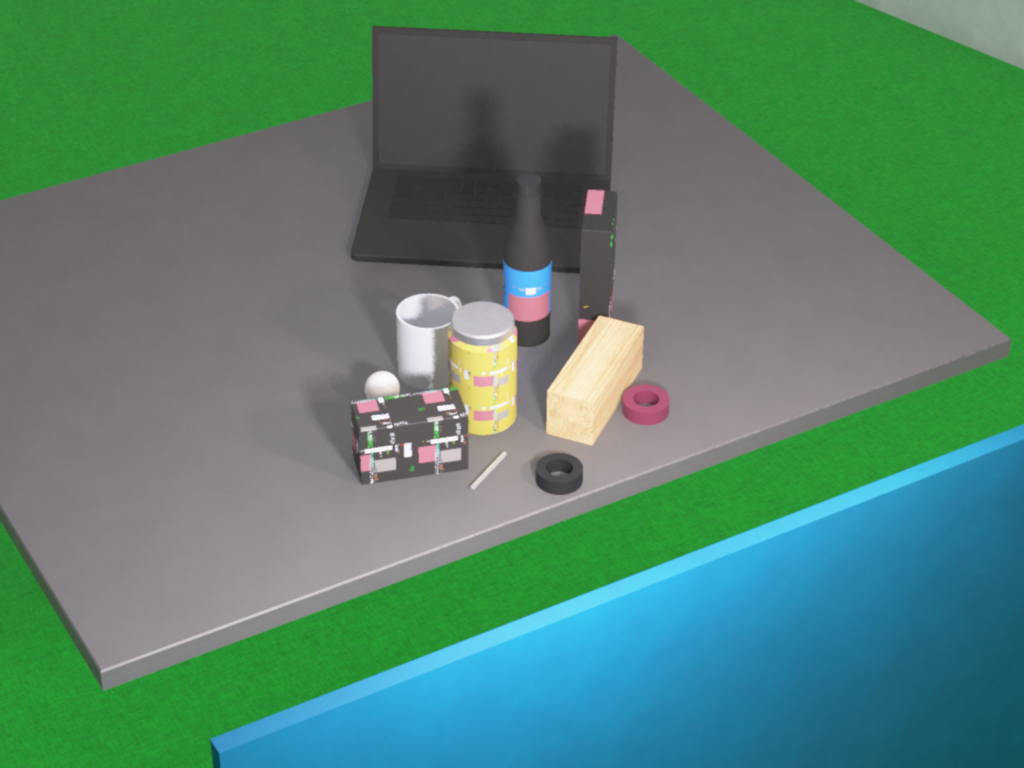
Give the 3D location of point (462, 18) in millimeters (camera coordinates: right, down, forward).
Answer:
(-124, -916, 5596)

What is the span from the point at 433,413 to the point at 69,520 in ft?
1.432

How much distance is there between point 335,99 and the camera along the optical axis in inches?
207.11

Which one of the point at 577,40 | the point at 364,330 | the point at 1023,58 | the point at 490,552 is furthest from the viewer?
the point at 1023,58

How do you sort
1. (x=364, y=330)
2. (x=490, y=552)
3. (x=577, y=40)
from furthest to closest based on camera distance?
(x=490, y=552) → (x=577, y=40) → (x=364, y=330)

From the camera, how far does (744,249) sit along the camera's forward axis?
303.4 cm

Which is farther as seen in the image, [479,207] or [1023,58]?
[1023,58]

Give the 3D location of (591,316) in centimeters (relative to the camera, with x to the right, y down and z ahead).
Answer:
(10.0, -8.5, 280.8)

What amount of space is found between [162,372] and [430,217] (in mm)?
476

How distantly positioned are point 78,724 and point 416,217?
1107 millimetres

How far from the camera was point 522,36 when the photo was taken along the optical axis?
10.082 ft

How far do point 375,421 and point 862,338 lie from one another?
67.8cm

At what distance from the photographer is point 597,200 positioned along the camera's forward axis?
2788 mm

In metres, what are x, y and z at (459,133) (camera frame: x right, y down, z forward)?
(-0.074, -0.353, 3.141)

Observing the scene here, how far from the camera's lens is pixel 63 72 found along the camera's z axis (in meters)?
5.356

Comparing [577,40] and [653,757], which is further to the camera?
[577,40]

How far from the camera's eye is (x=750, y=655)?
230.8 centimetres

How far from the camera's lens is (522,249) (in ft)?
9.066

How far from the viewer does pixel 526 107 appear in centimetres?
311.6

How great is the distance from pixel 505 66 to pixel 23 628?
1376 mm

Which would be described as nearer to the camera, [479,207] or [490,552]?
[479,207]

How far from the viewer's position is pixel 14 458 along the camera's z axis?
104.60 inches

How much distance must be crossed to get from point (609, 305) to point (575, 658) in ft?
2.399
